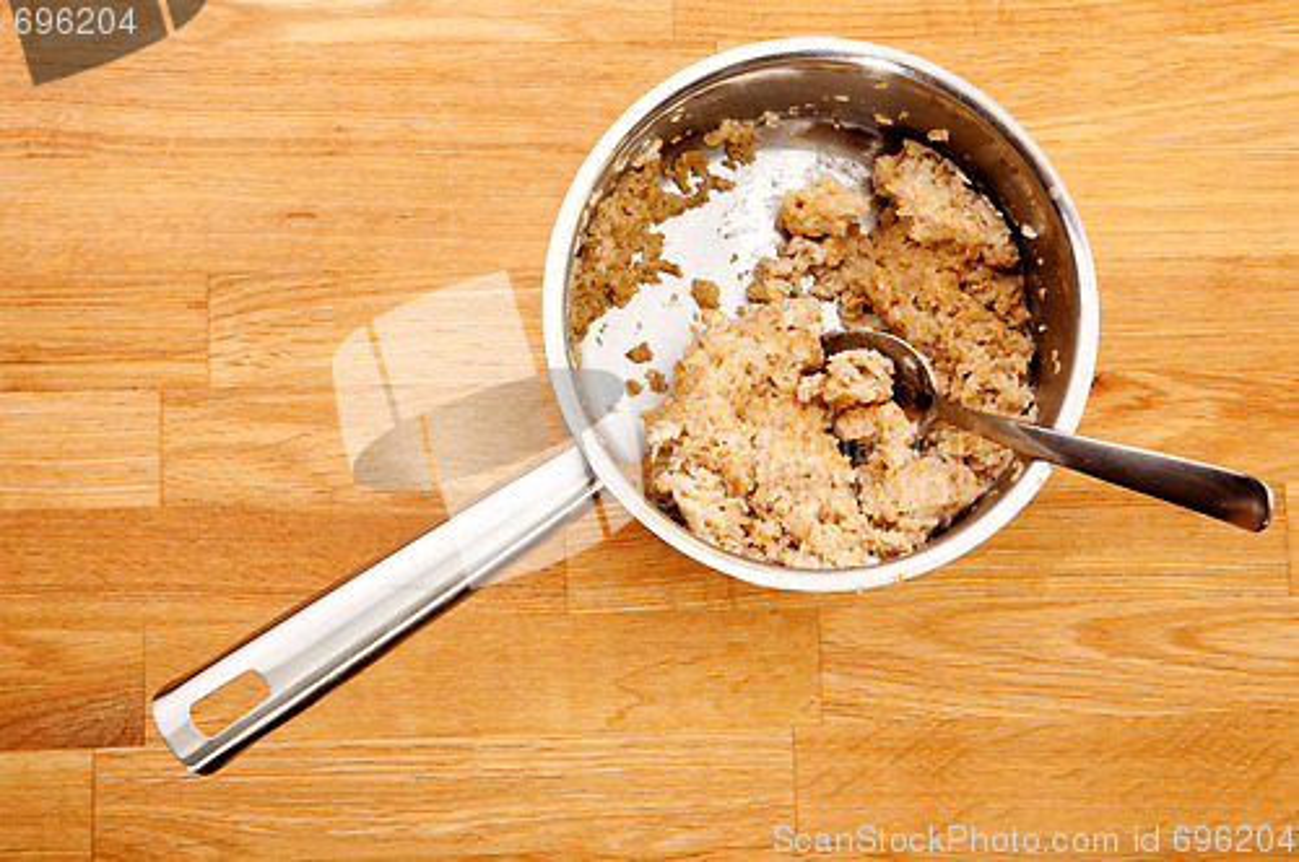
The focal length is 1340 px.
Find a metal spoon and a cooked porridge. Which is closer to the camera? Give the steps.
Metal spoon: at (1071, 450), depth ≈ 40.9 cm
Cooked porridge: at (840, 411), depth ≈ 47.0 cm
Depths: 40.9 < 47.0
Closer to the camera: metal spoon
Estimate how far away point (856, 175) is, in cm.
49.4
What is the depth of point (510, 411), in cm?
50.4
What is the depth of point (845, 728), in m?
0.508
